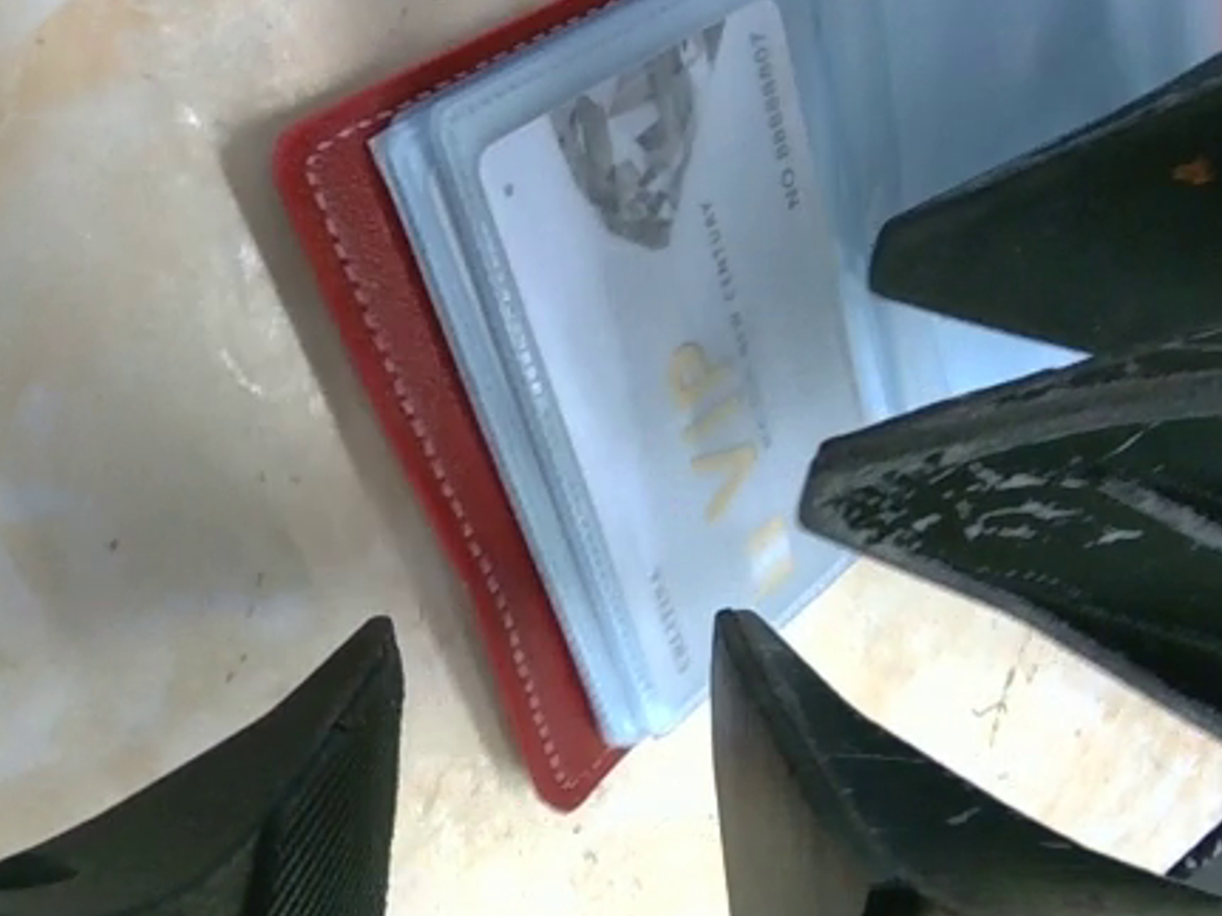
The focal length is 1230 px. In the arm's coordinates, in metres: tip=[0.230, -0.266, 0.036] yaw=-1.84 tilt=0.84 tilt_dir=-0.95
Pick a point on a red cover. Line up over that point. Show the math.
Red cover: pixel (338, 205)
Where the gripper would land: (492, 602)
Error right in the picture ≈ -0.019 m
Error up in the picture ≈ 0.052 m
Picture right, in the arm's axes = (cos(yaw), sin(yaw)) = (cos(-1.84), sin(-1.84)) = (-0.266, -0.964)
Picture up, in the arm's axes = (-sin(yaw), cos(yaw)) = (0.964, -0.266)
Move = error right × picture right + error up × picture up = -0.019 × (-0.266, -0.964) + 0.052 × (0.964, -0.266) = (0.055, 0.004) m
New position = tip + move = (0.230, -0.266) + (0.055, 0.004) = (0.285, -0.262) m
Distance to move = √(0.055² + 0.004²) = 0.055 m
Already lined up (within 0.02 m)? 0.055 ≥ 0.02, so no
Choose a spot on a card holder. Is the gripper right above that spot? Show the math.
Card holder: pixel (908, 35)
Where the gripper would land: (492, 602)
Error right in the picture ≈ 0.069 m
Error up in the picture ≈ 0.074 m
Picture right, in the arm's axes = (cos(yaw), sin(yaw)) = (cos(-1.84), sin(-1.84)) = (-0.266, -0.964)
Picture up, in the arm's axes = (-sin(yaw), cos(yaw)) = (0.964, -0.266)
Move = error right × picture right + error up × picture up = 0.069 × (-0.266, -0.964) + 0.074 × (0.964, -0.266) = (0.053, -0.086) m
New position = tip + move = (0.230, -0.266) + (0.053, -0.086) = (0.283, -0.352) m
Distance to move = √(0.053² + (-0.086)²) = 0.101 m
Lined up (within 0.02 m)? 0.101 ≥ 0.02, so no
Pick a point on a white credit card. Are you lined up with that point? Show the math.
White credit card: pixel (656, 211)
Where the gripper would land: (492, 602)
Error right in the picture ≈ 0.022 m
Error up in the picture ≈ 0.050 m
Picture right, in the arm's axes = (cos(yaw), sin(yaw)) = (cos(-1.84), sin(-1.84)) = (-0.266, -0.964)
Picture up, in the arm's axes = (-sin(yaw), cos(yaw)) = (0.964, -0.266)
Move = error right × picture right + error up × picture up = 0.022 × (-0.266, -0.964) + 0.050 × (0.964, -0.266) = (0.042, -0.035) m
New position = tip + move = (0.230, -0.266) + (0.042, -0.035) = (0.272, -0.301) m
Distance to move = √(0.042² + (-0.035)²) = 0.055 m
Lined up (within 0.02 m)? 0.055 ≥ 0.02, so no
